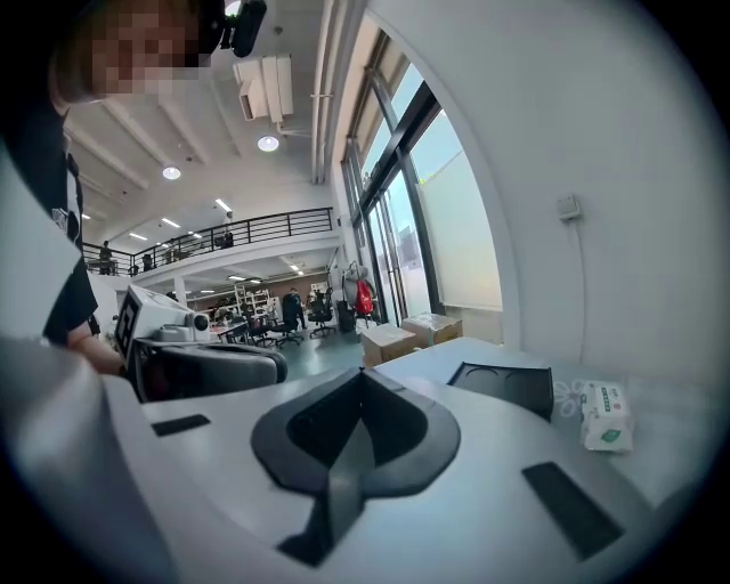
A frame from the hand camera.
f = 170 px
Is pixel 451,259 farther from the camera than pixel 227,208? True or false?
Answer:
false
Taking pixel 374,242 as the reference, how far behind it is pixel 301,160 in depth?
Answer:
1.27 m
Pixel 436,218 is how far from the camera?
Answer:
1.57 m
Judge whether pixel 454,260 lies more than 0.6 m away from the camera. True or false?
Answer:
true
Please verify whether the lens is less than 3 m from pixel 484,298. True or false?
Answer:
true
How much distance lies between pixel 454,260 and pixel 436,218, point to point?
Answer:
0.46 m
